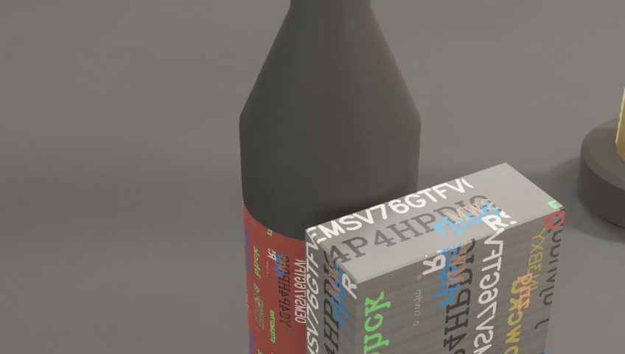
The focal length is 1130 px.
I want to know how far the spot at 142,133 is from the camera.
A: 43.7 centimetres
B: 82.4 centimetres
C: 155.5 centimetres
B
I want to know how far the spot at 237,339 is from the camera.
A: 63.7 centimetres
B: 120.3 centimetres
A
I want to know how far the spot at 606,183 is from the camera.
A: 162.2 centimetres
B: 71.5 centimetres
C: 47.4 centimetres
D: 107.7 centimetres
B
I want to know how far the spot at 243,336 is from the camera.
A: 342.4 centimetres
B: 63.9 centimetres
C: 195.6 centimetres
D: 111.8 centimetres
B
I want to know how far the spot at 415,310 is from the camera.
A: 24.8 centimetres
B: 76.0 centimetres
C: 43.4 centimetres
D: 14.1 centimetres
C
